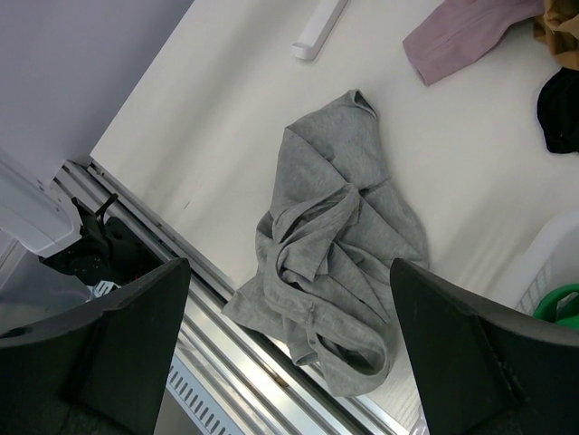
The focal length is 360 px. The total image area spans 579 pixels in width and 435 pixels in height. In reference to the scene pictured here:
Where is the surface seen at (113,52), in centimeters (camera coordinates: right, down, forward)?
(-34.0, -32.0, 66.4)

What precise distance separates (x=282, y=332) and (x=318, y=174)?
0.637 feet

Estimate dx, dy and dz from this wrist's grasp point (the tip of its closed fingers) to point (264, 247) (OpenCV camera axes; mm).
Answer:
(-32, 12, 271)

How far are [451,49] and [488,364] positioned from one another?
45.7 cm

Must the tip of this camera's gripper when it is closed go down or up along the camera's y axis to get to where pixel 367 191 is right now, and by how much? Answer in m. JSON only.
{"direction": "up", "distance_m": 0.054}

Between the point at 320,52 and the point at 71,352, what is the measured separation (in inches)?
21.16

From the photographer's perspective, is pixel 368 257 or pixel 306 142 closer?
pixel 368 257

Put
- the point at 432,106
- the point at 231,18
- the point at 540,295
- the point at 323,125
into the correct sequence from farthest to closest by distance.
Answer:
the point at 231,18, the point at 323,125, the point at 432,106, the point at 540,295

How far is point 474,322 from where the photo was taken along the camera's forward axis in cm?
8.3

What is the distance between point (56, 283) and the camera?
2.015 feet

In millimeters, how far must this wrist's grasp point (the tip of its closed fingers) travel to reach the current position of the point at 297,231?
223

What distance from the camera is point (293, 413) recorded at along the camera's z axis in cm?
39.6

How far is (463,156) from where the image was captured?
401 millimetres

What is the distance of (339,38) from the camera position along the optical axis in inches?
20.34

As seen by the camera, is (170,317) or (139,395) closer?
(139,395)

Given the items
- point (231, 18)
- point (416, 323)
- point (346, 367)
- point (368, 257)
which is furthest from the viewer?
point (231, 18)

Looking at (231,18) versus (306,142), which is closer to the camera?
(306,142)

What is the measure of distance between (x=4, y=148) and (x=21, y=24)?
207 millimetres

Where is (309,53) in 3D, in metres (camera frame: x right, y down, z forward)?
(0.024, -0.243, 0.509)

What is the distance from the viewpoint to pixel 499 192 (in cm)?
37.6

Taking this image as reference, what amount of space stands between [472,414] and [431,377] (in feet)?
0.08

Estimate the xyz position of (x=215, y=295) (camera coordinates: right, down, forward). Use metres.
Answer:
(-0.106, 0.102, 0.486)

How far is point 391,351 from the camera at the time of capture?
372mm

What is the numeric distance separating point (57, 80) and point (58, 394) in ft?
2.38

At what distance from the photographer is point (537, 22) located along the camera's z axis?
39.9cm

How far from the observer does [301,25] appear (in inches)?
21.75

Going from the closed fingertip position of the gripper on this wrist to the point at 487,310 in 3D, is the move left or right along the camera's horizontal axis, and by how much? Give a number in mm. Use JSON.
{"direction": "right", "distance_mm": 52}
